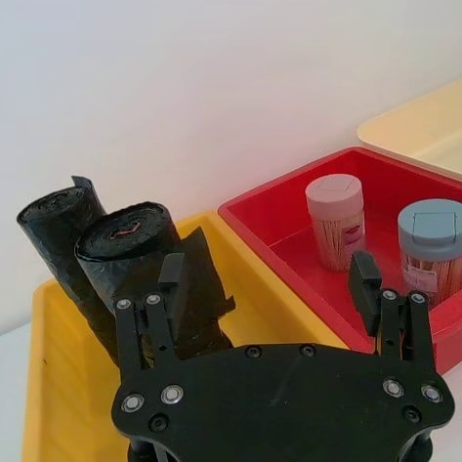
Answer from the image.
Prompt: Width of the pink-lidded jar seen at x=334, y=195 please.
Response: Around 0.048 m.

Prompt: The pink-lidded jar seen at x=334, y=195: how long?
Response: Around 0.095 m.

Prompt: please estimate depth for the pink-lidded jar seen at x=334, y=195
Response: Around 0.352 m.

Prompt: depth from camera for the yellow bin seen at x=73, y=376
Response: Around 0.317 m.

